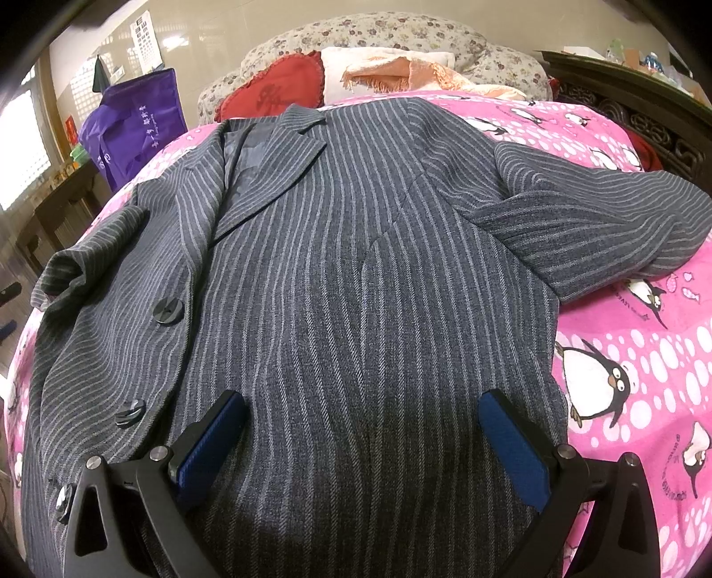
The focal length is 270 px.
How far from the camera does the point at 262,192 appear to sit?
213 millimetres

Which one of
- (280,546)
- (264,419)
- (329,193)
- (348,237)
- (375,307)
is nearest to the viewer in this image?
(280,546)

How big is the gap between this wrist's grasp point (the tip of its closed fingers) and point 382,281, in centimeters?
5.4

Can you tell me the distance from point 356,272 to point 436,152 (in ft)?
0.405

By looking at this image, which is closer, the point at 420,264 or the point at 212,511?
the point at 212,511

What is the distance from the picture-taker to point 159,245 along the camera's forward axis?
20.5 cm

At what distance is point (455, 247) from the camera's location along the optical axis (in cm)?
13.2

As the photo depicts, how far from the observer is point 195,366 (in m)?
0.119

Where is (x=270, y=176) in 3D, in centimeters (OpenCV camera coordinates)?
(-8.2, -13.0, 22.2)

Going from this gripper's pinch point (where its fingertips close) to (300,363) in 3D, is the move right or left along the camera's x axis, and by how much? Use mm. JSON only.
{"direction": "left", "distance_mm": 25}

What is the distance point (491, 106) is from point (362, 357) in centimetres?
37.3

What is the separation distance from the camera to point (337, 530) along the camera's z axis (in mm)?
73

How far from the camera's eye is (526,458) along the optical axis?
6.3 centimetres

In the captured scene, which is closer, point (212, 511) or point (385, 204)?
point (212, 511)

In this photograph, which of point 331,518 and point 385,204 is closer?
point 331,518

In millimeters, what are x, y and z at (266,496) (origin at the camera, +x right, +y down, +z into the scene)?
(-34, 66, 81)

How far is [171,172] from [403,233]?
13.38 inches

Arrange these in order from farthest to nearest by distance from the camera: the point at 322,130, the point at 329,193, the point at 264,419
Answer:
the point at 322,130 > the point at 329,193 > the point at 264,419

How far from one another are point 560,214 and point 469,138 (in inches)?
4.64

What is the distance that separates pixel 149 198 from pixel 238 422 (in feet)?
1.090

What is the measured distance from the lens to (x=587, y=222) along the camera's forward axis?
4.09 inches

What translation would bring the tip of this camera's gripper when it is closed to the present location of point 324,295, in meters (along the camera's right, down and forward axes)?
(-0.018, -0.046, 0.001)

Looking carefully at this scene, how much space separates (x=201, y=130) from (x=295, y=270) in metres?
0.405

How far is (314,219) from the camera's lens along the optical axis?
0.172m

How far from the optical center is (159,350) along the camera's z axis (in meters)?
0.124

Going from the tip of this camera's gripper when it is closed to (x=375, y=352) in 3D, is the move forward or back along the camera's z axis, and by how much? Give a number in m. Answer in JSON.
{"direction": "back", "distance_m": 0.020}

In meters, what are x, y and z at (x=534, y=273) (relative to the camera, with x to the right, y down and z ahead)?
(0.090, -0.022, 0.120)
